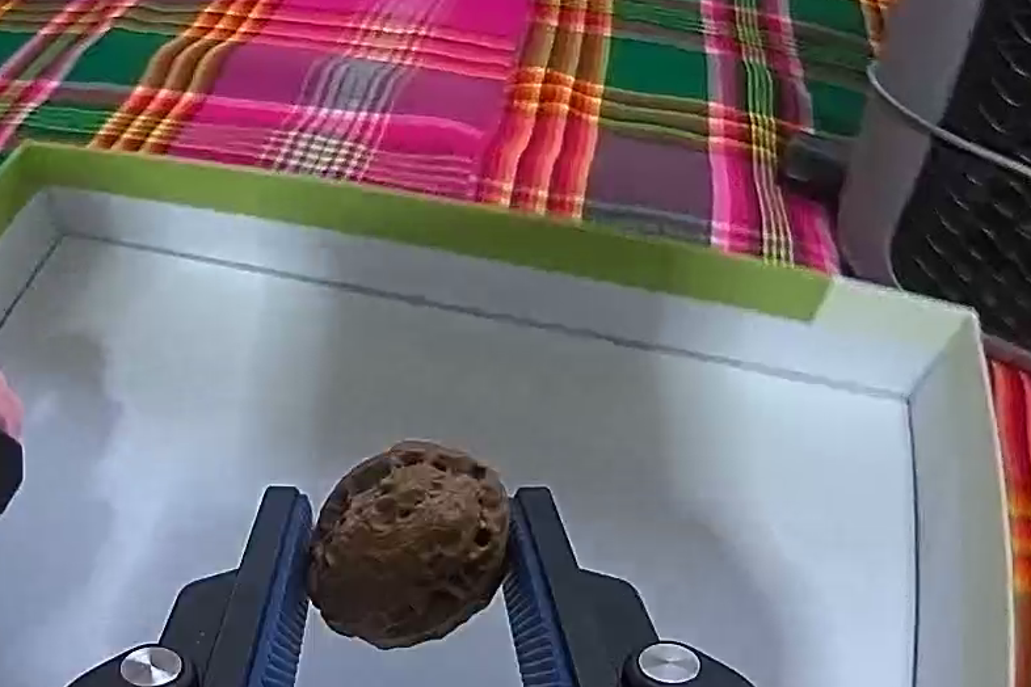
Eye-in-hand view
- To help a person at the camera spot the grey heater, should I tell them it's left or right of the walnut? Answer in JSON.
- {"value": "right"}
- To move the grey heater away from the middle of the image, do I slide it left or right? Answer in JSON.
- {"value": "right"}
